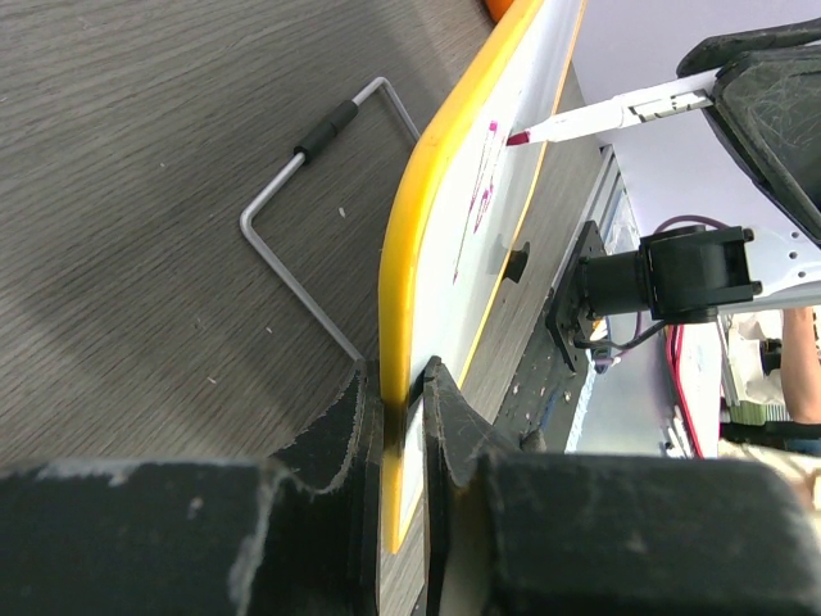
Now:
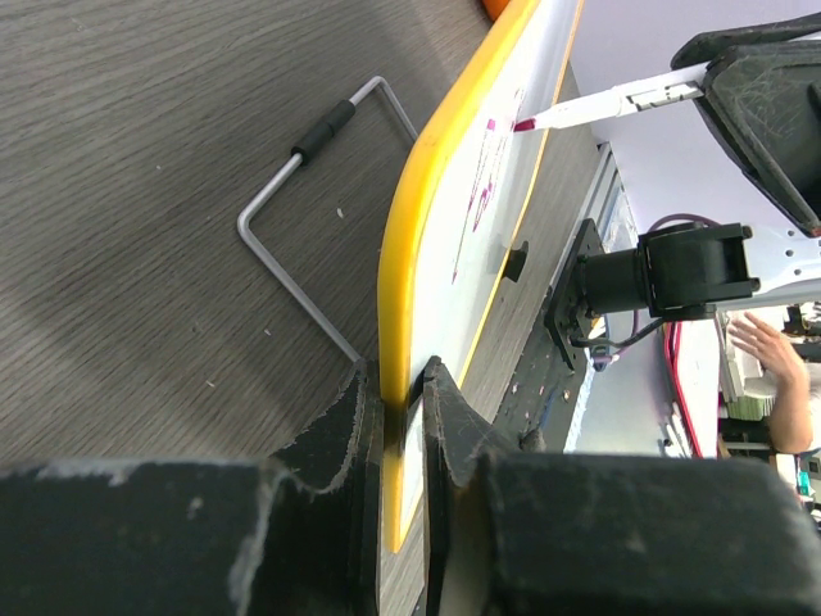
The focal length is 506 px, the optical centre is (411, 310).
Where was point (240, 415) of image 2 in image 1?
[241, 411]
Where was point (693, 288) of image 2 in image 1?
[694, 291]
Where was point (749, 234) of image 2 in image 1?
[751, 237]
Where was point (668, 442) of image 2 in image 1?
[670, 445]
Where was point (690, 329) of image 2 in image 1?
[692, 332]
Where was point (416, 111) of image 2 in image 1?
[418, 111]
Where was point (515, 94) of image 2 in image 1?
[517, 95]
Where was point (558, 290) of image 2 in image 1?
[560, 292]
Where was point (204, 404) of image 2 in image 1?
[205, 401]
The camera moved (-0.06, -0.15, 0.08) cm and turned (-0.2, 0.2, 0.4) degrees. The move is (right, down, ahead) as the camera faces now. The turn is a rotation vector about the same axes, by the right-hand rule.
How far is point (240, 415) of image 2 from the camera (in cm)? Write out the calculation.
Match in image 1: (241, 411)
Lens distortion: small
Corrected for the turn = (241, 411) rotated by (0.2, -0.2, -0.4) degrees = (240, 410)
Shift in y = 410 - 415 = -5 px, too small to triangulate
Depth by eye ≈ 20.4 cm
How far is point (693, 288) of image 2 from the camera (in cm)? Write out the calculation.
Match in image 1: (694, 291)
Lens distortion: small
Corrected for the turn = (694, 291) rotated by (0.2, -0.2, -0.4) degrees = (692, 287)
Shift in x = 692 - 693 = -1 px, too small to triangulate
Depth by eye ≈ 43.2 cm
